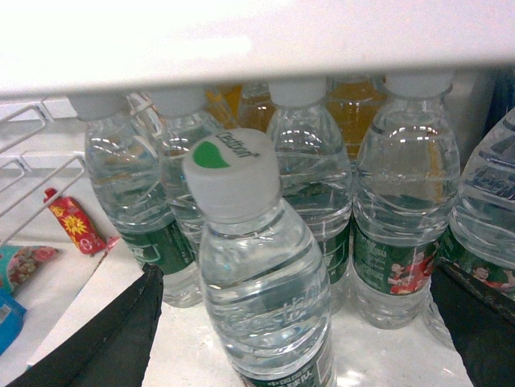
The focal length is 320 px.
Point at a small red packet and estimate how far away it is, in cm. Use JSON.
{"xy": [67, 210], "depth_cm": 69.0}
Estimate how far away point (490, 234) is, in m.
0.182
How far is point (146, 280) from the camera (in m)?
0.088
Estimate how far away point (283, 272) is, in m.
0.132
